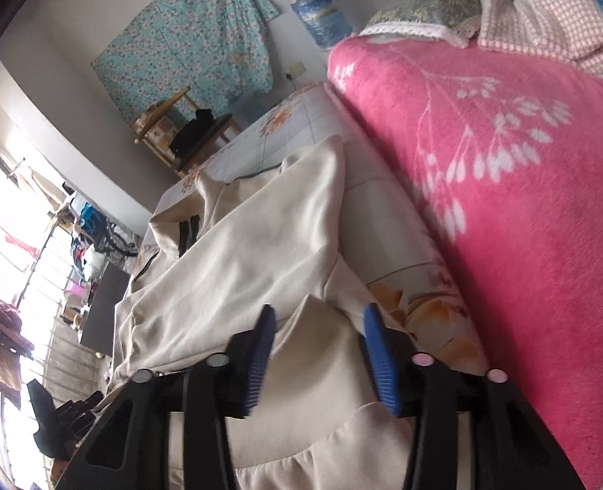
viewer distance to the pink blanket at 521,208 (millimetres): 108
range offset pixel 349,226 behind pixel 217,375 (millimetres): 130
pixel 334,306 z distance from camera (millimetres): 150
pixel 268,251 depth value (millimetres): 236
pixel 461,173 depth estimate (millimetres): 156
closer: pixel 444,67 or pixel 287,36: pixel 444,67
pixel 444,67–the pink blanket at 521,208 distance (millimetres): 229
